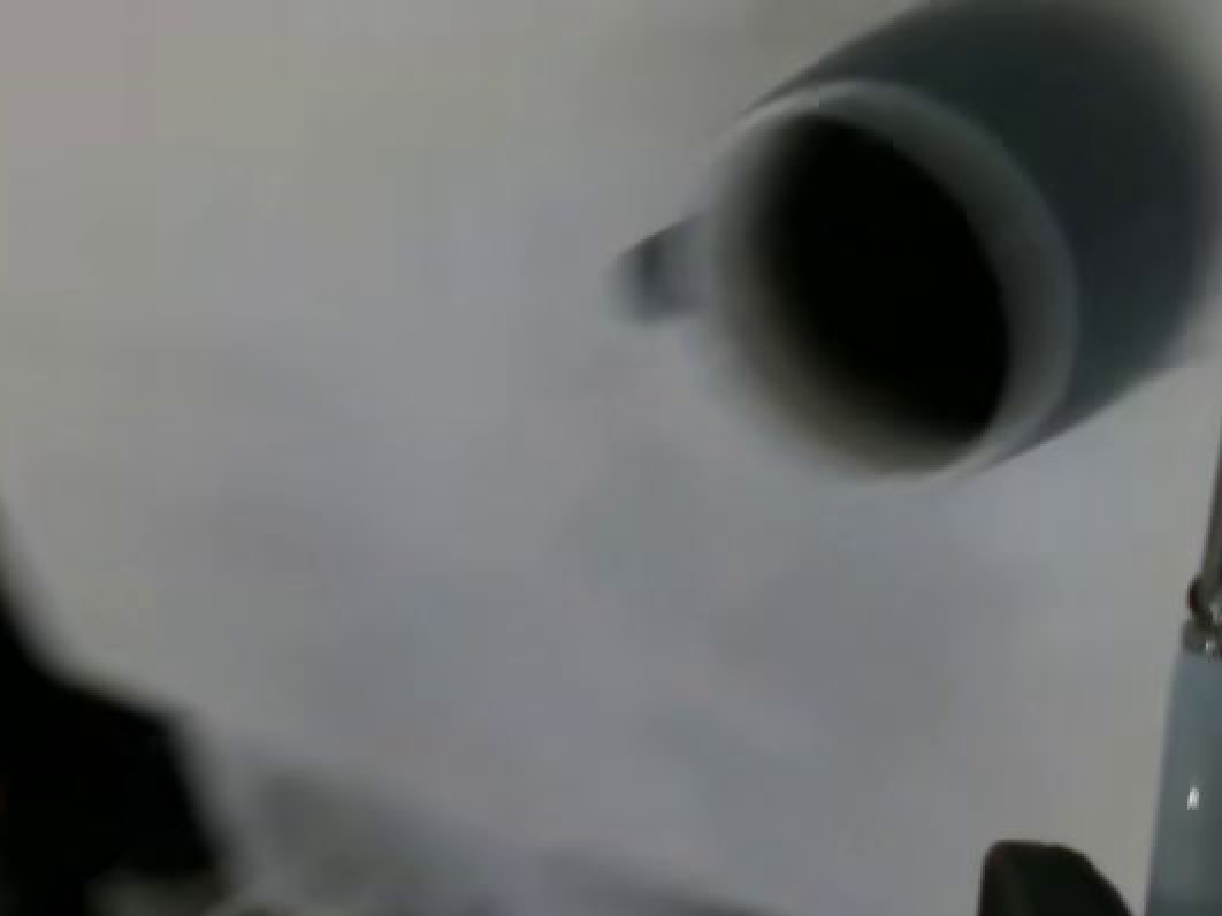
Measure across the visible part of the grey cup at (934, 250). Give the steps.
True size ≈ 11.8 cm
Opposite edges: (732, 382), (1203, 76)
Apparent size = √((1203 − 732)² + (382 − 76)²) = 562 px
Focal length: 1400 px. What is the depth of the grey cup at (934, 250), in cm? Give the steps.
Distance from the camera = focal length × true size ÷ apparent size = 1400 × 11.8 ÷ 562 = 29.4 cm
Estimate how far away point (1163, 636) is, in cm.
36.3
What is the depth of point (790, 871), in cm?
49.6
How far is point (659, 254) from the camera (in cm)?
41.0
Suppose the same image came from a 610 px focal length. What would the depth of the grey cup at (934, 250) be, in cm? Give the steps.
Distance from the camera = focal length × true size ÷ apparent size = 610 × 11.8 ÷ 562 = 12.8 cm
